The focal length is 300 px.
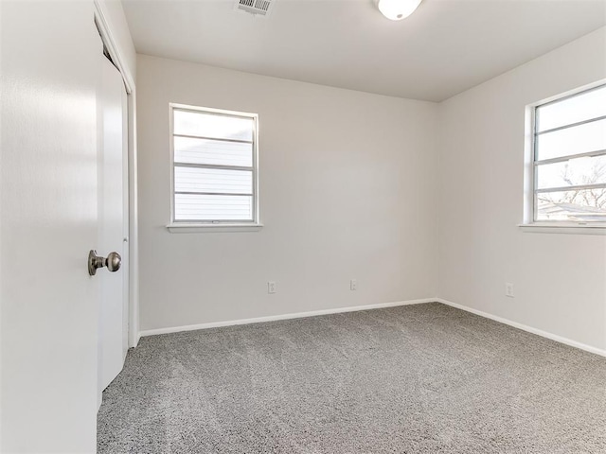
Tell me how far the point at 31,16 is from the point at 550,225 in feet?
11.6

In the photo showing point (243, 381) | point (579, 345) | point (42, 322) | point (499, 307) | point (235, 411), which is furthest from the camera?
point (499, 307)

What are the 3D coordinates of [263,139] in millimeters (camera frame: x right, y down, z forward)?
(-408, -908, 3156)

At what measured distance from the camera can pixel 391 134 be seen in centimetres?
374

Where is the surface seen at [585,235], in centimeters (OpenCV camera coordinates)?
(235, 7, 253)

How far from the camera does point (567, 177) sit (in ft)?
8.96

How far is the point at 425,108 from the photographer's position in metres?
3.91

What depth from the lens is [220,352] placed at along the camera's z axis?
244 cm

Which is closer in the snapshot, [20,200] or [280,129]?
[20,200]

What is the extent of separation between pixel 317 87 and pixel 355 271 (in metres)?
2.14

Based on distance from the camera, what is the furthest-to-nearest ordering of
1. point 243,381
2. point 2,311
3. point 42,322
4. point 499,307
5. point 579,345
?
point 499,307, point 579,345, point 243,381, point 42,322, point 2,311

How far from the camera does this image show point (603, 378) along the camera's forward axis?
6.73 feet

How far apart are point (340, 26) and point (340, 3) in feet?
0.85

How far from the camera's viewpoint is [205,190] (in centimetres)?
307

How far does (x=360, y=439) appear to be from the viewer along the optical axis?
148 cm

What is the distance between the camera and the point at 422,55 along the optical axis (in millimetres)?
2787

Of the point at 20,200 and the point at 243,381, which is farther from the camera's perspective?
the point at 243,381

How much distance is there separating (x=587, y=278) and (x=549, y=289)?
32 centimetres

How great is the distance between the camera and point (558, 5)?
214 cm

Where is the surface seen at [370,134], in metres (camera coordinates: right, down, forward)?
(0.81, -1.10, 3.64)

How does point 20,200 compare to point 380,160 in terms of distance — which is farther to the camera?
point 380,160

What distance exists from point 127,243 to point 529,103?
383 centimetres

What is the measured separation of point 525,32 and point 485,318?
2.69m
